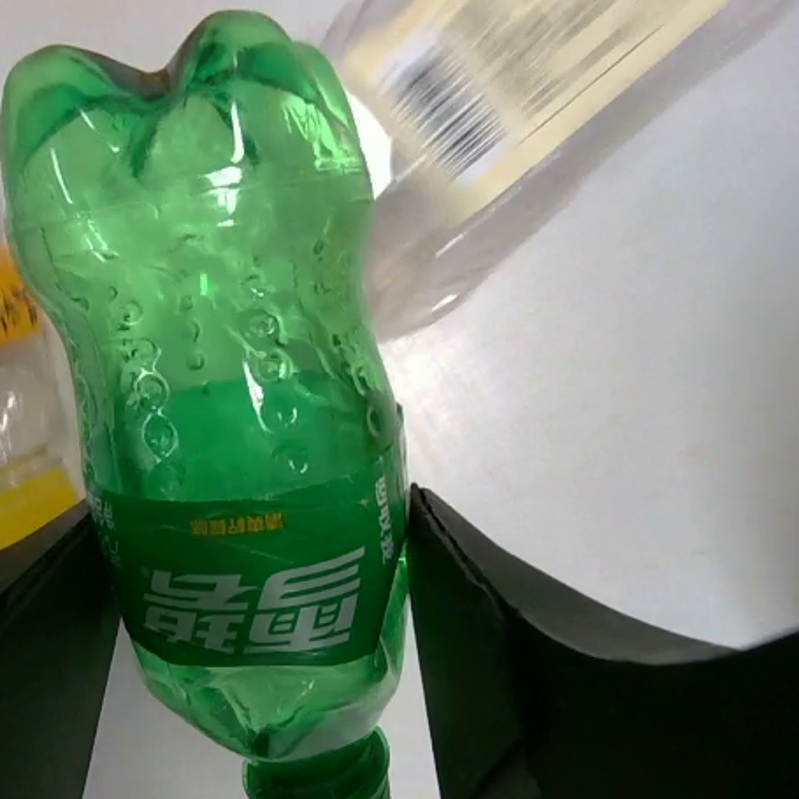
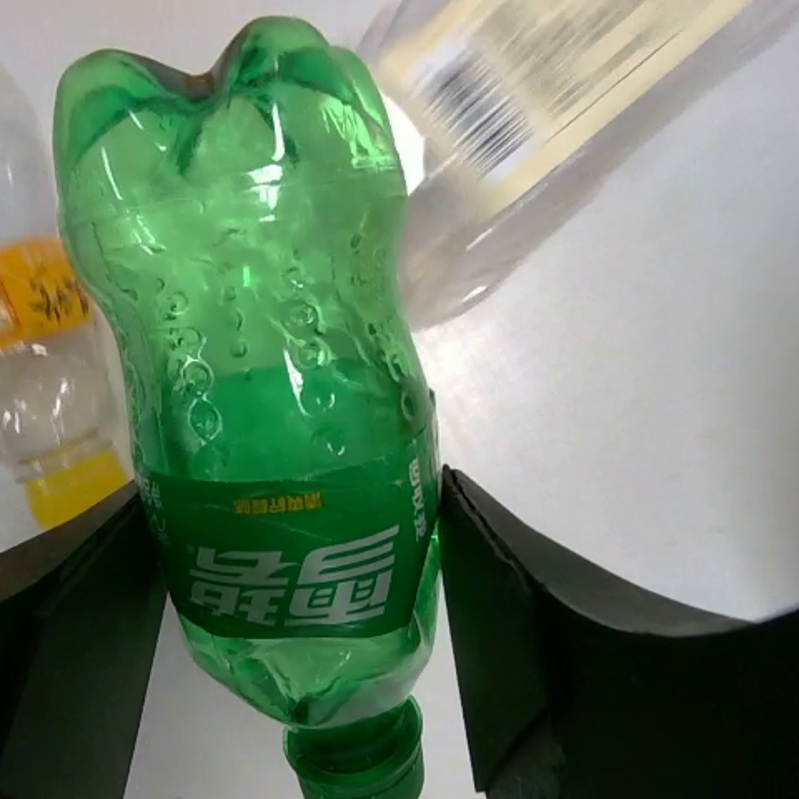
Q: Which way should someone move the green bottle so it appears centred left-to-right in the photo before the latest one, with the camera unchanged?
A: Right.
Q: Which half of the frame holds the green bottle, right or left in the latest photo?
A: Left.
